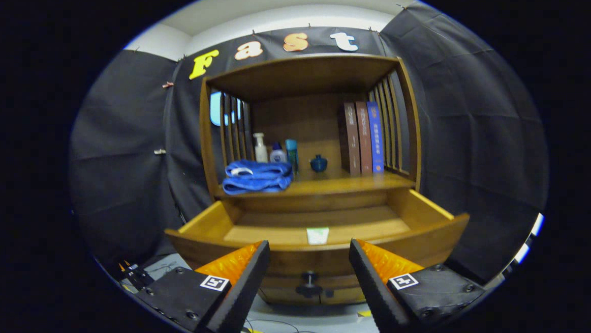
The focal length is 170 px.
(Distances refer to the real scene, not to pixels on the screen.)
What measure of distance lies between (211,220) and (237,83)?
0.454 m

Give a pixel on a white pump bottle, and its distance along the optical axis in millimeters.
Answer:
[259, 147], 598 millimeters

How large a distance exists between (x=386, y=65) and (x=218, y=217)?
25.49 inches

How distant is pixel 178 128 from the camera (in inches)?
41.83

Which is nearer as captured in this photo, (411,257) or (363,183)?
(411,257)

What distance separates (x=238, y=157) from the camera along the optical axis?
0.578 metres

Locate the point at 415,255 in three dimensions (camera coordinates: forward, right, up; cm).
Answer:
(15.7, 16.8, -14.5)

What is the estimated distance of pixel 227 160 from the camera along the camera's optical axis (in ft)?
1.684

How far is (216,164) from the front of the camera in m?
1.085

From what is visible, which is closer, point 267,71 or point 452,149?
point 267,71

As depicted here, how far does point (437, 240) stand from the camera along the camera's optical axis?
5.83 inches

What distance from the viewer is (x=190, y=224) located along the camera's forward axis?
0.271m

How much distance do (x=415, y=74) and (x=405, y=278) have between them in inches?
48.21

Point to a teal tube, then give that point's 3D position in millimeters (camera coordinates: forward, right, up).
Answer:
(291, 151), at (571, -13, 59)

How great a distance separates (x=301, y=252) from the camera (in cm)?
17.1

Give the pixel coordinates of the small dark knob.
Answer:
(309, 286)

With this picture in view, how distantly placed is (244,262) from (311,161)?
53.0 cm

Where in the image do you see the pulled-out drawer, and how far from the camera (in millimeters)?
(317, 240), 336 millimeters

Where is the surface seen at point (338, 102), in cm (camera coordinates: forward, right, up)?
(65.3, 17.7, 31.8)

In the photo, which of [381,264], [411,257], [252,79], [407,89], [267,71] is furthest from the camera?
[252,79]

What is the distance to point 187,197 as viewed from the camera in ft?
3.666
